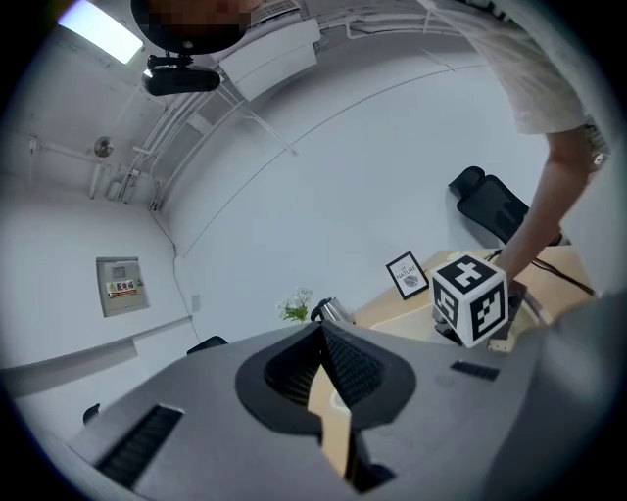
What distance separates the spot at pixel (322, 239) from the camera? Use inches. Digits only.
41.1
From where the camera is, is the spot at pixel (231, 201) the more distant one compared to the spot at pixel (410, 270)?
Yes
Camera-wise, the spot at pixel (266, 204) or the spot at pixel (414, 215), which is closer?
spot at pixel (414, 215)
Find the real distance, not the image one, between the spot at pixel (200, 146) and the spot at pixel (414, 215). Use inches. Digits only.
90.3
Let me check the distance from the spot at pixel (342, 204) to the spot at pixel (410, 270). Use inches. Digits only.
24.5
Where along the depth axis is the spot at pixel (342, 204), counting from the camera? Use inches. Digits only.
40.0
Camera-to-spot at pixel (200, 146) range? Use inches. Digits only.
49.9
